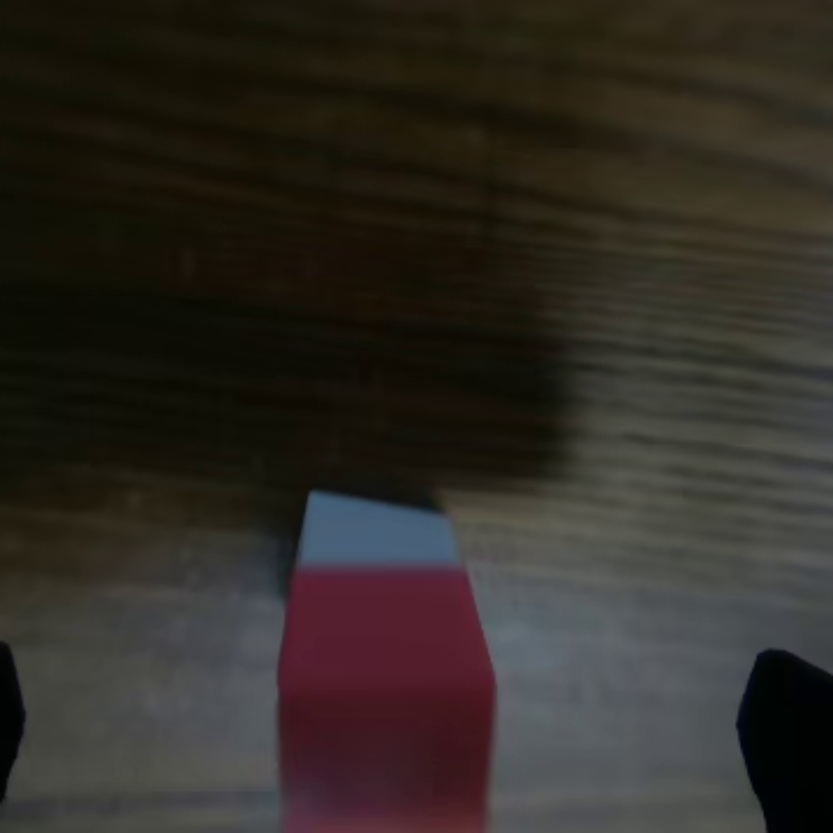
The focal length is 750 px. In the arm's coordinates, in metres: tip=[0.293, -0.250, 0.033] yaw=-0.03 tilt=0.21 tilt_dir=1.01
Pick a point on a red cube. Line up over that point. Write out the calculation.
Red cube: at (387, 660)
Spot straight below the gripper: (371, 695)
Error right in the picture ≈ 0.001 m
Error up in the picture ≈ 0.010 m
Picture right, in the arm's axes = (cos(yaw), sin(yaw)) = (cos(-0.03), sin(-0.03)) = (1.000, -0.030)
Picture up, in the arm's axes = (-sin(yaw), cos(yaw)) = (0.030, 1.000)
Move = error right * picture right + error up * picture up = 0.001 * (1.000, -0.030) + 0.010 * (0.030, 1.000) = (0.001, 0.010) m
New position = tip + move = (0.293, -0.250) + (0.001, 0.010) = (0.294, -0.240) m
Length of the move = sqrt(0.001^2 + 0.010^2) = 0.010 m
Already lined up (within 0.02 m)? 0.010 < 0.02, so yes
